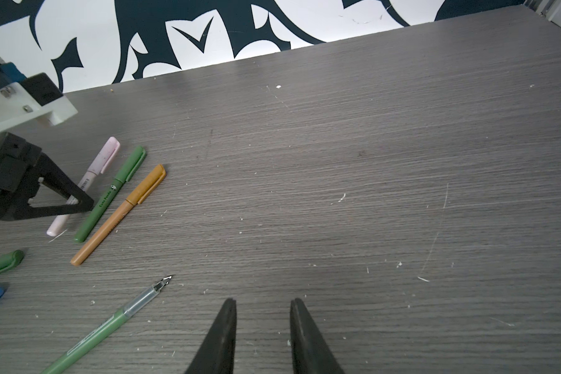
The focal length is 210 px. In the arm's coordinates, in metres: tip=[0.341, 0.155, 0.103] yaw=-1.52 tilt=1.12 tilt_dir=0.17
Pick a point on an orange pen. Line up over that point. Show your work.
Orange pen: pixel (157, 174)
Spot straight below the gripper: (289, 327)
Offset right in the image: about -0.157 m
Offset up in the image: about 0.161 m
Image right, in the arm's axes = (cos(yaw), sin(yaw)) = (cos(-1.52), sin(-1.52)) = (0.051, -0.999)
Image up, in the arm's axes = (-sin(yaw), cos(yaw)) = (0.999, 0.051)
Move = offset right * image right + offset up * image up = -0.157 * (0.051, -0.999) + 0.161 * (0.999, 0.051) = (0.153, 0.165) m
Goal = tip + move = (0.341, 0.155) + (0.153, 0.165) = (0.494, 0.320) m
Length of the move = sqrt(0.153^2 + 0.165^2) = 0.225 m
Already lined up (within 0.02 m)? 0.225 >= 0.02, so no
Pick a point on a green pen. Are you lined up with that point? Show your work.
Green pen: pixel (132, 164)
Spot straight below the gripper: (289, 327)
Offset right in the image: about -0.205 m
Offset up in the image: about 0.187 m
Image right, in the arm's axes = (cos(yaw), sin(yaw)) = (cos(-1.52), sin(-1.52)) = (0.051, -0.999)
Image up, in the arm's axes = (-sin(yaw), cos(yaw)) = (0.999, 0.051)
Move = offset right * image right + offset up * image up = -0.205 * (0.051, -0.999) + 0.187 * (0.999, 0.051) = (0.176, 0.214) m
Goal = tip + move = (0.341, 0.155) + (0.176, 0.214) = (0.517, 0.369) m
Length of the move = sqrt(0.176^2 + 0.214^2) = 0.277 m
Lined up (within 0.02 m)? 0.277 >= 0.02, so no
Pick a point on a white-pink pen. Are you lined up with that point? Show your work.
White-pink pen: pixel (107, 153)
Spot straight below the gripper: (289, 327)
Offset right in the image: about -0.250 m
Offset up in the image: about 0.209 m
Image right, in the arm's axes = (cos(yaw), sin(yaw)) = (cos(-1.52), sin(-1.52)) = (0.051, -0.999)
Image up, in the arm's axes = (-sin(yaw), cos(yaw)) = (0.999, 0.051)
Move = offset right * image right + offset up * image up = -0.250 * (0.051, -0.999) + 0.209 * (0.999, 0.051) = (0.196, 0.260) m
Goal = tip + move = (0.341, 0.155) + (0.196, 0.260) = (0.537, 0.415) m
Length of the move = sqrt(0.196^2 + 0.260^2) = 0.326 m
Lined up (within 0.02 m)? 0.326 >= 0.02, so no
